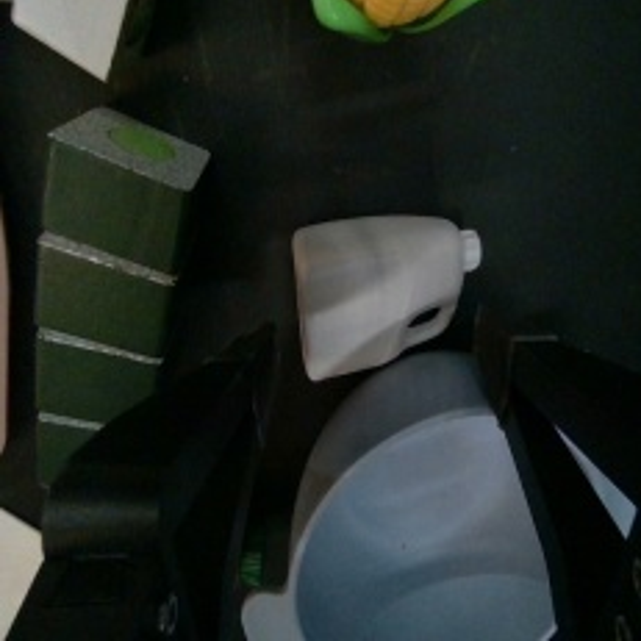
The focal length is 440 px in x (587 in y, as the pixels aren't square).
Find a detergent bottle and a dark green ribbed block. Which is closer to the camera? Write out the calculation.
Detergent bottle: at (381, 298), depth ≈ 15.1 cm
Dark green ribbed block: at (112, 278), depth ≈ 12.4 cm
Depths: 12.4 < 15.1
Closer to the camera: dark green ribbed block
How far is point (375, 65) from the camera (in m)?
0.152
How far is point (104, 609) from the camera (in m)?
0.066
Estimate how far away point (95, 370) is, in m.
0.133
